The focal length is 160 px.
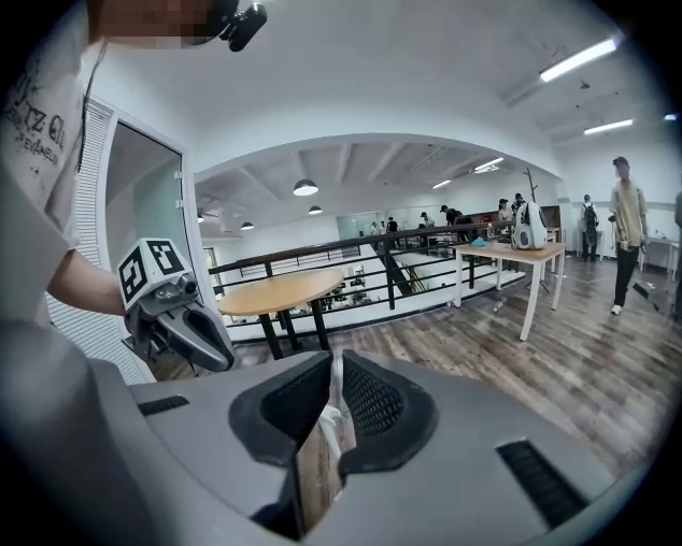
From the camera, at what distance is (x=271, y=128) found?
133.1 cm

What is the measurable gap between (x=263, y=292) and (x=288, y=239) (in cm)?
545.6

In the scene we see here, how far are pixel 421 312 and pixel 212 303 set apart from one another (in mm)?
2433

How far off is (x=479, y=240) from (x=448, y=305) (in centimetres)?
89.3

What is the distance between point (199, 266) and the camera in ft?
4.607

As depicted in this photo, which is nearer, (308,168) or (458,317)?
(458,317)

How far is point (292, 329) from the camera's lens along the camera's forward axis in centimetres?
154.2

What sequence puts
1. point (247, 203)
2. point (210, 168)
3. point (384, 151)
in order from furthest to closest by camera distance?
point (247, 203)
point (384, 151)
point (210, 168)

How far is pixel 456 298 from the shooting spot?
1804 mm

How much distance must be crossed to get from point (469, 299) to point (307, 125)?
2938mm

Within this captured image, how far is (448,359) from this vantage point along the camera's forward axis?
1.092 m

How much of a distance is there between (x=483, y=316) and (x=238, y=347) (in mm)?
2844

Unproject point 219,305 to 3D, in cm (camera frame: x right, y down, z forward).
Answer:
(-78.9, 21.8, 90.8)

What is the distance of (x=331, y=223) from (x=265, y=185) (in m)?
2.843

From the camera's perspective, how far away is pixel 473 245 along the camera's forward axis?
1.545 meters

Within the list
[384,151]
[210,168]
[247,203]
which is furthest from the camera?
[247,203]

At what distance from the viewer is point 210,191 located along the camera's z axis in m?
3.955

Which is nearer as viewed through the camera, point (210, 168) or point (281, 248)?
point (210, 168)

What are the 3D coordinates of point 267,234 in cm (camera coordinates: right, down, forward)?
(-288.5, -149.7, 595.9)

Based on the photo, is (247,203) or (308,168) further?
(247,203)

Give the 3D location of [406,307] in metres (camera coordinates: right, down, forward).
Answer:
(0.802, 0.432, 1.919)

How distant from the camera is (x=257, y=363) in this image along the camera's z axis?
1363 millimetres

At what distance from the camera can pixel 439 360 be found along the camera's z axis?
110.8 cm
